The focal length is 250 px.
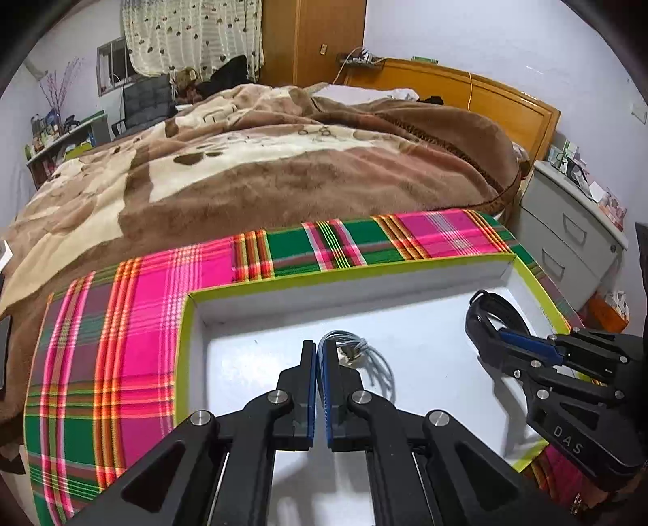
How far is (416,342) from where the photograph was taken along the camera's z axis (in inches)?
6.23

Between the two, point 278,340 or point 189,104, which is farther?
point 189,104

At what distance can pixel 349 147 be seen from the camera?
58.1cm

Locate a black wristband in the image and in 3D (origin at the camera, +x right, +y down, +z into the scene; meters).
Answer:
(498,310), at (0.143, 0.022, 0.163)

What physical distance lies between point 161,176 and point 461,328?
606mm

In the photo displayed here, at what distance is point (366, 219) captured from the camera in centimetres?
25.5

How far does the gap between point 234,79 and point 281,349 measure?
2370 millimetres

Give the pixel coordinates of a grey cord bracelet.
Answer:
[379, 364]

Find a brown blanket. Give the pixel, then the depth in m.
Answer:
(284,161), 0.476 m

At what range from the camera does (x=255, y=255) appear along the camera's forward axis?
0.207 meters

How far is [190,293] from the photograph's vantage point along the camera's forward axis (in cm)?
13.5

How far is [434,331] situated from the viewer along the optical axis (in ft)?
0.539

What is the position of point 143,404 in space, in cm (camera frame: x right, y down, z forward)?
(-11.3, 7.8, 11.5)

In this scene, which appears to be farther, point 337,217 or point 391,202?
point 391,202

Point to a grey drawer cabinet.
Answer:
(567, 238)

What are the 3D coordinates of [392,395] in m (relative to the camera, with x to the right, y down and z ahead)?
(0.042, 0.067, 0.133)

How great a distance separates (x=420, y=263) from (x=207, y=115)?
3.565ft

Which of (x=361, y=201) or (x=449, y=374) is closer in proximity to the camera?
(x=449, y=374)

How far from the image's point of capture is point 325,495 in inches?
3.67

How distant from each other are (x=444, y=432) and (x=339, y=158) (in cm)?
56.1

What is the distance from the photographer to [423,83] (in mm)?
969
